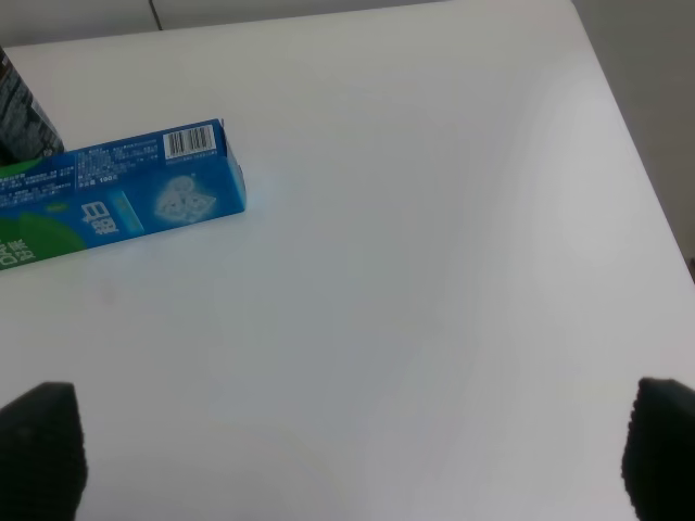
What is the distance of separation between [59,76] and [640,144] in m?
0.717

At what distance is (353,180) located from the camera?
505mm

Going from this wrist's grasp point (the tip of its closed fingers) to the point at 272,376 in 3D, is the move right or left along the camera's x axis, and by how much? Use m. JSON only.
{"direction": "left", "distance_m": 0.050}

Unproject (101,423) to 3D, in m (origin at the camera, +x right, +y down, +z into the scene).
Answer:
(-0.148, 0.097, 0.402)

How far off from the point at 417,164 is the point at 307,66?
6.29 inches

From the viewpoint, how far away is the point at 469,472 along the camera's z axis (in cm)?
36.2

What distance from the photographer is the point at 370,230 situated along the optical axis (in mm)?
473

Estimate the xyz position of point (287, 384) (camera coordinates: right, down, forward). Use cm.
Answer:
(-3.6, 7.4, 40.5)

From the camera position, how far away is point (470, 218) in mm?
472

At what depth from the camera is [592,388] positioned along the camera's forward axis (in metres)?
0.386

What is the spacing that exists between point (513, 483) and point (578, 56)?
0.380m

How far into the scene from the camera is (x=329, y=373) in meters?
0.407

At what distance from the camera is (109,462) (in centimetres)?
38.6

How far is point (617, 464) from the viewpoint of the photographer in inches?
14.11

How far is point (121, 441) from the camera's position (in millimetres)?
394

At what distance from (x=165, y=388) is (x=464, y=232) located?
8.93 inches

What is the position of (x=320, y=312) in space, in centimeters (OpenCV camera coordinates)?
(-1.6, 3.2, 43.5)

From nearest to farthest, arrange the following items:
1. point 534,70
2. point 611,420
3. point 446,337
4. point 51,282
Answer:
point 611,420
point 446,337
point 51,282
point 534,70

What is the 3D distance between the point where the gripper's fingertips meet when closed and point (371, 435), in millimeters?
270

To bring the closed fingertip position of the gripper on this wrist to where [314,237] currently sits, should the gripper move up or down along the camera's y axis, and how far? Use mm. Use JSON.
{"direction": "up", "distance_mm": 51}

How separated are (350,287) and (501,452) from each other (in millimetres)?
145

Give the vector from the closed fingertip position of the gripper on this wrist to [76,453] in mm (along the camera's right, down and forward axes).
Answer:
(-50, 1, -8)

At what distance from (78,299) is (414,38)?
0.370 m

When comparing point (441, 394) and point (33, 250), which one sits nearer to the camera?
point (441, 394)

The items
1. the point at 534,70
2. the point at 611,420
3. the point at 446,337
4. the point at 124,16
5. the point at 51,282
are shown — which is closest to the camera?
the point at 611,420

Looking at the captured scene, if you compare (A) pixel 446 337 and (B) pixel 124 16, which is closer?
(A) pixel 446 337

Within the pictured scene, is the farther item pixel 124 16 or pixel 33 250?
pixel 124 16
